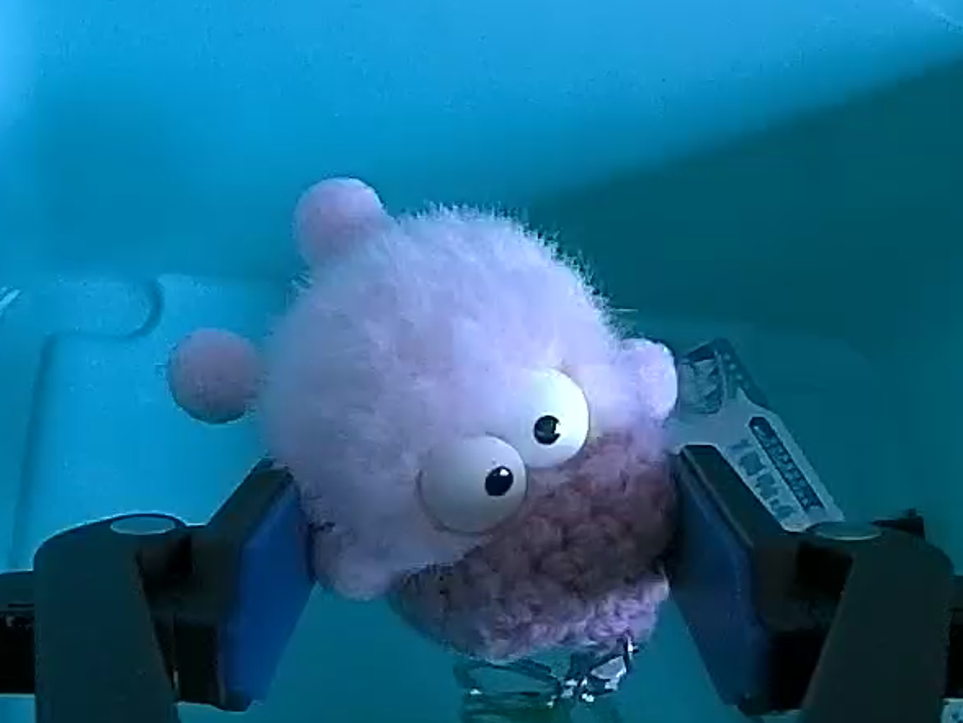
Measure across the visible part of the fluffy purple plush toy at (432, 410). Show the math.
True span ~ 5.7 cm
Edges: (296, 296), (660, 602)
Apparent span = sqrt((660 - 296)**2 + (602 - 296)**2) = 476 px
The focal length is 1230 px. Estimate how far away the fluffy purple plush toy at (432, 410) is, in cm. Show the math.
Distance = focal length * true span / apparent span = 1230 * 5.7 / 476 = 14.7 cm
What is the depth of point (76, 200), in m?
0.226
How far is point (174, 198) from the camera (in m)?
0.230
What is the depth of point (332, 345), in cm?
14.0
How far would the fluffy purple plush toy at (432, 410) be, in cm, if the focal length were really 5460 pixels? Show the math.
Distance = focal length * true span / apparent span = 5460 * 5.7 / 476 = 65.4 cm
